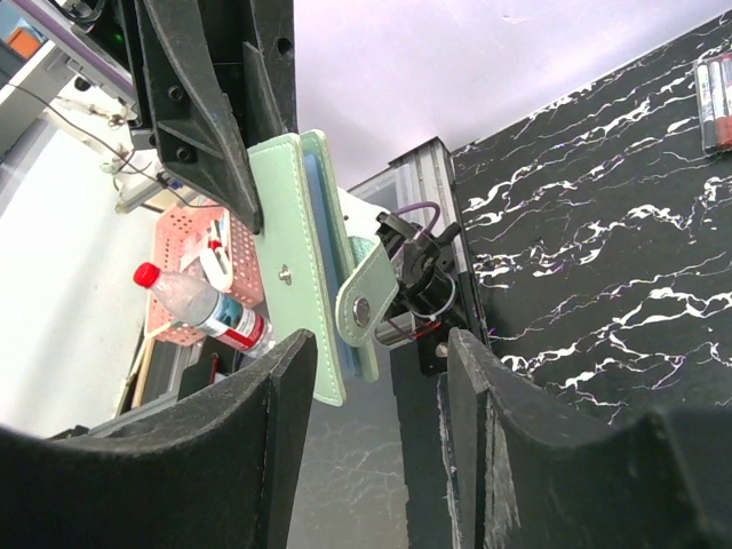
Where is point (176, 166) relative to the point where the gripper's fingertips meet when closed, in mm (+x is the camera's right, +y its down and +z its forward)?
(-97, -72, 102)

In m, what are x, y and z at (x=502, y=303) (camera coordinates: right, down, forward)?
(0.161, 0.034, 0.572)

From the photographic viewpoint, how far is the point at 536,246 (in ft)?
1.919

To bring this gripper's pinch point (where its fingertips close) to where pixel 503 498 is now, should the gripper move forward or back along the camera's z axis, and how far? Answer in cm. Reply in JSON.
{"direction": "back", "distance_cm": 8.4}

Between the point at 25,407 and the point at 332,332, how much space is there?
2268 mm

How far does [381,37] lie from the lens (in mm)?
674

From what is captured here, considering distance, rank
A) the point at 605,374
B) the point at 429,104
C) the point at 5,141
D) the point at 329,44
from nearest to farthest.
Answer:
the point at 605,374 < the point at 329,44 < the point at 429,104 < the point at 5,141

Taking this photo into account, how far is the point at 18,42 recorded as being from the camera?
2.606 m

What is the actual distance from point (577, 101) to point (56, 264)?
232.9 centimetres

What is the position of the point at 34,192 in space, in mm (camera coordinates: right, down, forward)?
(-1501, -372, 2368)

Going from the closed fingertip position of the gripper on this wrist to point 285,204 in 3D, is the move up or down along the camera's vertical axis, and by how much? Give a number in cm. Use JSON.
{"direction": "up", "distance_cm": 4.6}

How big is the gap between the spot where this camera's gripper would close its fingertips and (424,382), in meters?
0.450

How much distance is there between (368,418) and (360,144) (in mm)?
436

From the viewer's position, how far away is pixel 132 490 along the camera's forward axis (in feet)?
0.167

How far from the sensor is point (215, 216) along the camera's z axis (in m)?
1.017

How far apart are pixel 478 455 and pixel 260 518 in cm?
4.0

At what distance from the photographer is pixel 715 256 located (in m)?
0.452

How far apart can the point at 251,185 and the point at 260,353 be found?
1.998ft

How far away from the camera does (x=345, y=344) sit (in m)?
0.194

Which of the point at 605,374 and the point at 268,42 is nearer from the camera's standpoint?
the point at 268,42

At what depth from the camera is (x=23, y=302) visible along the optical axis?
213.1 cm

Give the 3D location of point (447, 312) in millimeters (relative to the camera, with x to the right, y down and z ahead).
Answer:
(100, 46, 596)

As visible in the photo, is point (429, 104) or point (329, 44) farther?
point (429, 104)

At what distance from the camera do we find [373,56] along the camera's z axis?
696mm

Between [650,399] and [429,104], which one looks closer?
[650,399]

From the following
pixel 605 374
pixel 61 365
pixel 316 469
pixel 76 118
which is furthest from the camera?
pixel 61 365

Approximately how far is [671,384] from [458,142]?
1.629 feet
